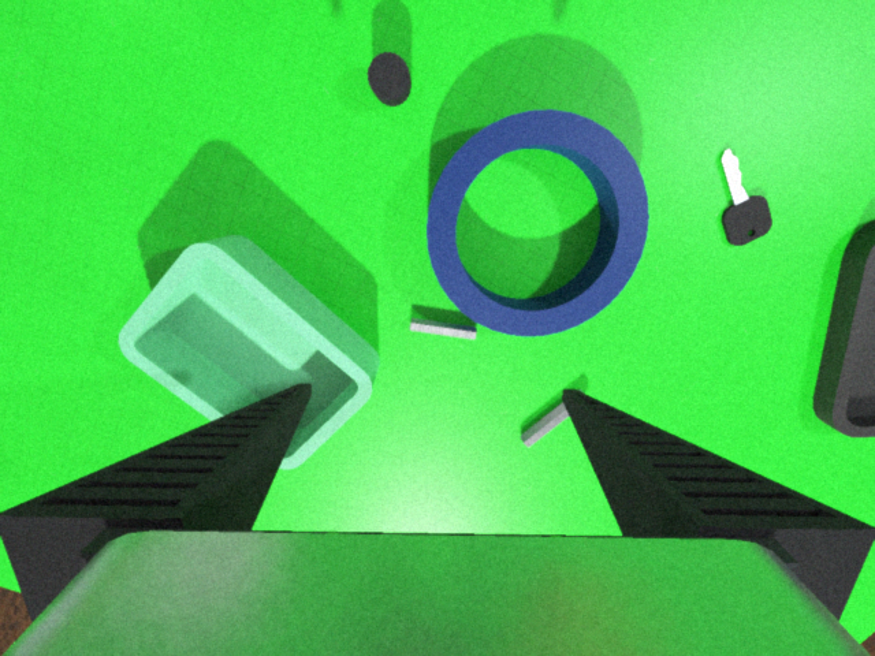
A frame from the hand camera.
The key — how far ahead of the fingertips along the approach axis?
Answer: 91 mm in the pointing direction.
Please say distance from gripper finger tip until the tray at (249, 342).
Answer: 140 mm away.
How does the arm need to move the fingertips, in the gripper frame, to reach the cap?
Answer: Should be 20 mm to the left, 111 mm up and 77 mm forward.
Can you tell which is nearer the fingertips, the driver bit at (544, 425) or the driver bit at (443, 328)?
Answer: The driver bit at (443, 328) is closer.
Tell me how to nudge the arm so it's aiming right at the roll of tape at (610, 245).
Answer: 84 mm to the right and 40 mm up to line up with the roll of tape.
